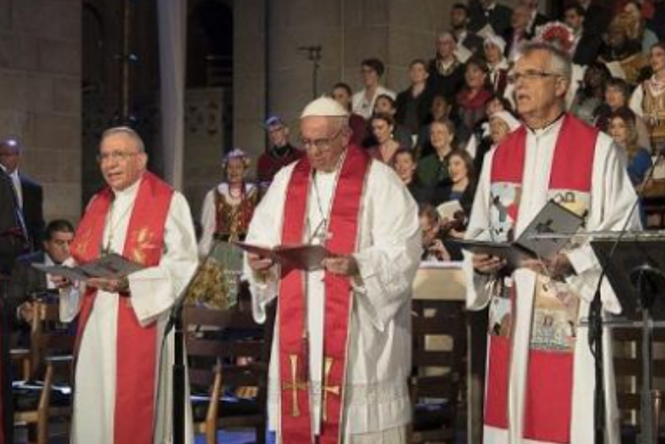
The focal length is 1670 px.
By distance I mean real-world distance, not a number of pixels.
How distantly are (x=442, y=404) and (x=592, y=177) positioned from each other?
1482mm

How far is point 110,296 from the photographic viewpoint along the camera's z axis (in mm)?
7138

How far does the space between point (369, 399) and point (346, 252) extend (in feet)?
1.92

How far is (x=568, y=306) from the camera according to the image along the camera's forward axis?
6.04m

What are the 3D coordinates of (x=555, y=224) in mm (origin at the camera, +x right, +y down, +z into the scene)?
(736, 9, 5528)

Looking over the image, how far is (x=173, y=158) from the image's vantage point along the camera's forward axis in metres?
12.4

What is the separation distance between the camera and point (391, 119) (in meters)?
13.4

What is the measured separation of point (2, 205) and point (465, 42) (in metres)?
8.07

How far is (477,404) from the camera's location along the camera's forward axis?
9469 millimetres

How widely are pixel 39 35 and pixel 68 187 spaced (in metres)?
1.43

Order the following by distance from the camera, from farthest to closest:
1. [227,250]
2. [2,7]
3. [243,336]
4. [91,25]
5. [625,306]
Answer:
[91,25], [2,7], [227,250], [243,336], [625,306]

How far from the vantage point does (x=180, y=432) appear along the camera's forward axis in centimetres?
487

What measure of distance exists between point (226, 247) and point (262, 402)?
16.7 feet

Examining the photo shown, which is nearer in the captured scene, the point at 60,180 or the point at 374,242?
the point at 374,242

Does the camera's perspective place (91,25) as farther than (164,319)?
Yes

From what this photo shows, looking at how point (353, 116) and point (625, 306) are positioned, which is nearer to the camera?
point (625, 306)

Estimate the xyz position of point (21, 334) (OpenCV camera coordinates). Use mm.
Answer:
(-1979, 717, 10624)

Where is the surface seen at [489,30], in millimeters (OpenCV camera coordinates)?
(1422, -1730, 15227)

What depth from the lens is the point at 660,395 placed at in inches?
244

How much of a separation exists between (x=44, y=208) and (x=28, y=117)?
32.7 inches

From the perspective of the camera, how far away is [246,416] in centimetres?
733

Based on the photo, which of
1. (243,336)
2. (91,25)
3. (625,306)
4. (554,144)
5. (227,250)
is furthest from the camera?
(91,25)

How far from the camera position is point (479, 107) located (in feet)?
44.2
